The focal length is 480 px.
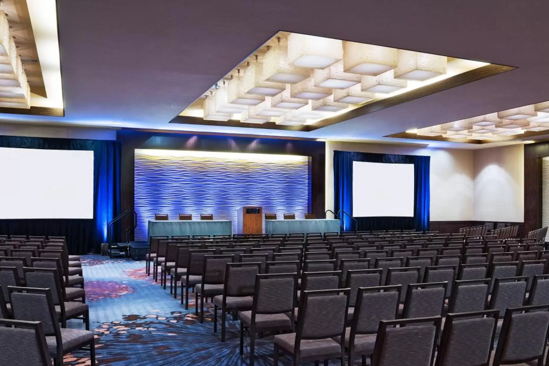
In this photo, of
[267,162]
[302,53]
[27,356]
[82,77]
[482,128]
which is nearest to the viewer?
[27,356]

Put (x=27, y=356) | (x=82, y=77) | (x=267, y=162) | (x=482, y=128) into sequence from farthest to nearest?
(x=267, y=162) > (x=482, y=128) > (x=82, y=77) > (x=27, y=356)

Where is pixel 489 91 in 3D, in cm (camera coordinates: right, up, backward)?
(399, 170, -913)

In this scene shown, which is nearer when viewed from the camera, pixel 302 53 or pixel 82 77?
pixel 302 53

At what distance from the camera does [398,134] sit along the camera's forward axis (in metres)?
16.0

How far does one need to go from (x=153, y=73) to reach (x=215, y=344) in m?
4.92

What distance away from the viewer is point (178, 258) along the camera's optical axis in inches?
279

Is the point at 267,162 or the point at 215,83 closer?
the point at 215,83

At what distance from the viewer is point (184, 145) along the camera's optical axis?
1510 centimetres

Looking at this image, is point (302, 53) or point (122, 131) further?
point (122, 131)

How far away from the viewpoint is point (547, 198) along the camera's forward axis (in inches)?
645

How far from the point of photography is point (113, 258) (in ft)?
43.5

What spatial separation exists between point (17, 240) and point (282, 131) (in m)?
8.02

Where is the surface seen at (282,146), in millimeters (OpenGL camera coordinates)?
(272, 1188, -16293)

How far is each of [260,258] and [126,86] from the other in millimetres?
4877

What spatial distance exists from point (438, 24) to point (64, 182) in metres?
11.8

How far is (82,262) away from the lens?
12.3 metres

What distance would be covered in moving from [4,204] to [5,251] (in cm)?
834

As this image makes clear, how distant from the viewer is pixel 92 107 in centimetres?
1129

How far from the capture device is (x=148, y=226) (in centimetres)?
1315

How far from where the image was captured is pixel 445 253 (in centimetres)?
691

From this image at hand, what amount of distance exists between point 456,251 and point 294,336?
13.9 ft

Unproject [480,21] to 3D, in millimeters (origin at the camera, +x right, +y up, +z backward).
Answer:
(2319, 1804, -5556)
